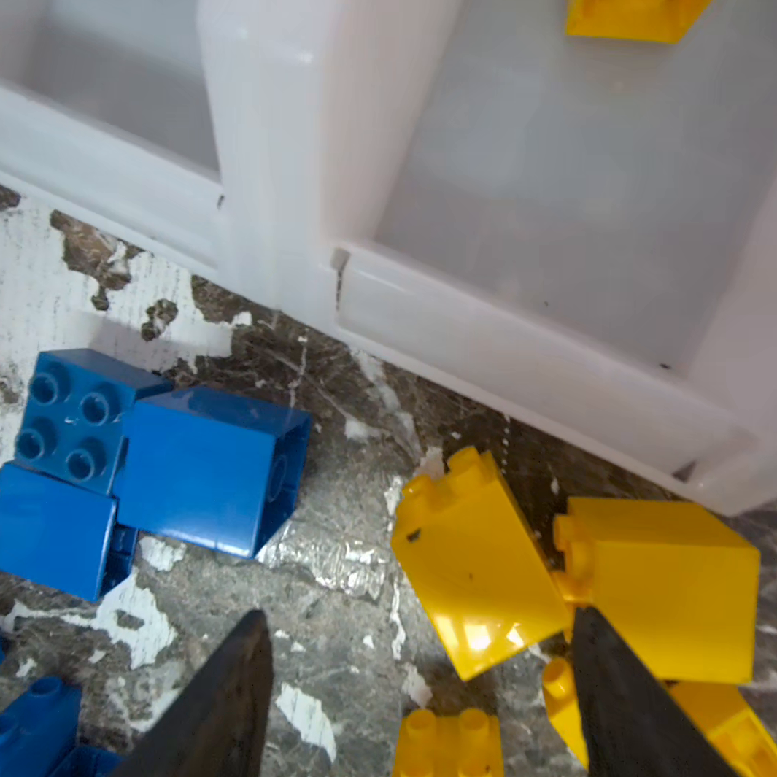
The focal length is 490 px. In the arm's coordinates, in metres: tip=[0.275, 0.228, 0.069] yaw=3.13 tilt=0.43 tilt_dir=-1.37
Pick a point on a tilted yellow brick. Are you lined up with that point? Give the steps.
Tilted yellow brick: pixel (473, 578)
Where the gripper would land: (425, 565)
Gap right in the picture ≈ 0.012 m
Gap up in the picture ≈ -0.003 m
Picture right, in the arm's axes = (cos(yaw), sin(yaw)) = (cos(3.13), sin(3.13)) = (-1.000, 0.012)
Picture up, in the arm's axes = (-sin(yaw), cos(yaw)) = (-0.012, -1.000)
Move = gap right × picture right + gap up × picture up = 0.012 × (-1.000, 0.012) + (-0.003) × (-0.012, -1.000) = (-0.012, 0.003) m
New position = tip + move = (0.275, 0.228) + (-0.012, 0.003) = (0.263, 0.231) m
Length of the move = √((-0.012)² + 0.003²) = 0.012 m
Lined up (within 0.02 m)? 0.012 < 0.02, so yes
